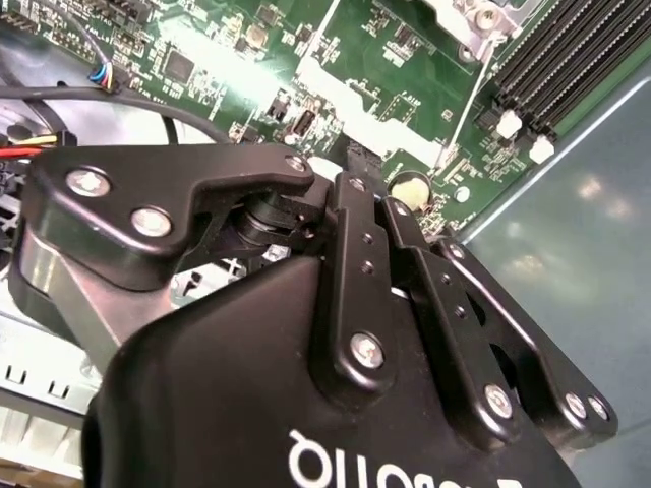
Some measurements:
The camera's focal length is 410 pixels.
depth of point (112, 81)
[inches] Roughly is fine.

7

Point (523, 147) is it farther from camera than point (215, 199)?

yes

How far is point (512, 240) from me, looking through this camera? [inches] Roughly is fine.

7

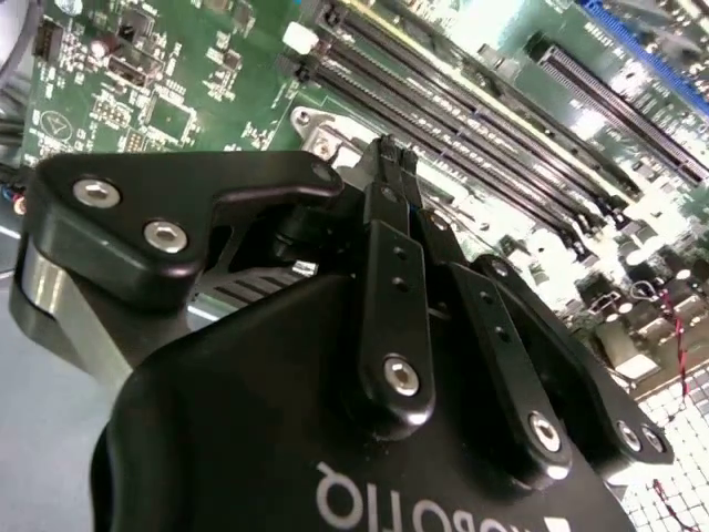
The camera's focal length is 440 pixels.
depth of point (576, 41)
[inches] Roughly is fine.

6

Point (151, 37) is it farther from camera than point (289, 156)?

yes

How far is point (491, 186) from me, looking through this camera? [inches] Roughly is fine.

7

